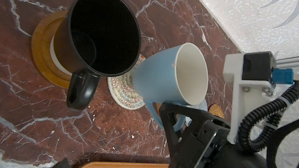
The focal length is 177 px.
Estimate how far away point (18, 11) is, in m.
0.229
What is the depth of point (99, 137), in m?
0.286
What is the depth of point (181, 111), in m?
0.221
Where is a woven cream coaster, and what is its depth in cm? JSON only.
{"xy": [123, 94], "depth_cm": 31.7}
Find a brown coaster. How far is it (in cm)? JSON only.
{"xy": [41, 50], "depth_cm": 23.3}
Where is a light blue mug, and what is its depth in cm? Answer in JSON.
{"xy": [169, 77], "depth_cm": 22.9}
